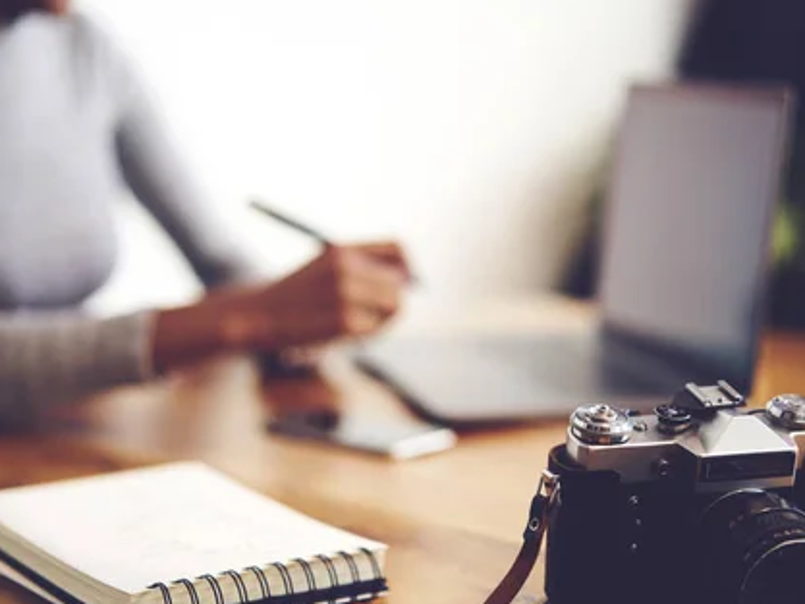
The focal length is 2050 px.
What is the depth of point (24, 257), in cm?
141.4
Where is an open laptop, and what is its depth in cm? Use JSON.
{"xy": [643, 273], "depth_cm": 145.7}
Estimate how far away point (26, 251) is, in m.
1.415
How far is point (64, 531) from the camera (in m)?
1.029
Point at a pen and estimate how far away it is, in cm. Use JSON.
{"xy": [298, 226], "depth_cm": 129.5}
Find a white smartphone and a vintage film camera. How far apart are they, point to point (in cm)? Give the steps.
White smartphone: pixel (365, 433), depth: about 124.7 cm
Vintage film camera: pixel (695, 514), depth: about 95.5 cm
Offset in the image plane: about 15.8 cm
Depth offset = 124.7 - 95.5 = 29.2 cm
Total distance = sqrt(offset in the image plane^2 + depth offset^2) = sqrt(15.8^2 + 29.2^2) = 33.2 cm
